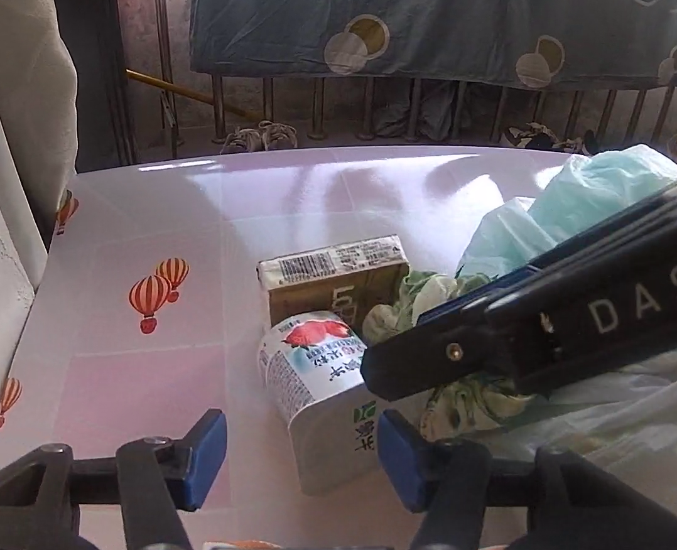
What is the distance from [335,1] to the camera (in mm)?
1066

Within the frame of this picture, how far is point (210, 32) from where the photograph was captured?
1070 millimetres

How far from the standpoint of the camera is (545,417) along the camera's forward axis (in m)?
0.17

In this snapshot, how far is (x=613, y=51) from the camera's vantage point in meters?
1.18

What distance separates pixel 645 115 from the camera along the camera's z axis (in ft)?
4.52

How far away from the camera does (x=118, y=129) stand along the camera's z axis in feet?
1.99

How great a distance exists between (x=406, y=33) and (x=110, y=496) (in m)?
1.29

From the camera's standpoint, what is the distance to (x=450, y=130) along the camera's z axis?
1.39m

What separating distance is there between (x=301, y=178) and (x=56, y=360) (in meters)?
0.23

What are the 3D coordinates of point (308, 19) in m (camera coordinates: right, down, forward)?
(-0.067, -0.665, 1.089)

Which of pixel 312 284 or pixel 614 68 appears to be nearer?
pixel 312 284

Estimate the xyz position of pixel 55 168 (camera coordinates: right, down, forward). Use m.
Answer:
(-0.217, -0.087, 0.310)

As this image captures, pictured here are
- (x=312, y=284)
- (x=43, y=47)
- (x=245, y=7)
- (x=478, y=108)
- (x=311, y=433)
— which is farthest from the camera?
(x=478, y=108)

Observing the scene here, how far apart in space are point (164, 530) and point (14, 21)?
0.32 metres

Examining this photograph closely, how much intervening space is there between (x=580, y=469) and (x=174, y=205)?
329mm

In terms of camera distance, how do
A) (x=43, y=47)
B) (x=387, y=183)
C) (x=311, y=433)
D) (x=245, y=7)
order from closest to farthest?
(x=311, y=433) < (x=43, y=47) < (x=387, y=183) < (x=245, y=7)

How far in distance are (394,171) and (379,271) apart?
0.626 feet

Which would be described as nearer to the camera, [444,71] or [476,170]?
[476,170]

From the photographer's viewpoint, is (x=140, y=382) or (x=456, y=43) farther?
(x=456, y=43)

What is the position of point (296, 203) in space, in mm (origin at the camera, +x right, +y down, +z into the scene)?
(-31, -54, 350)

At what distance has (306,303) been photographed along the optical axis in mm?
219

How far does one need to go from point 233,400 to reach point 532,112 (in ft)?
4.78

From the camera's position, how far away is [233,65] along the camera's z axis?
1.14 m
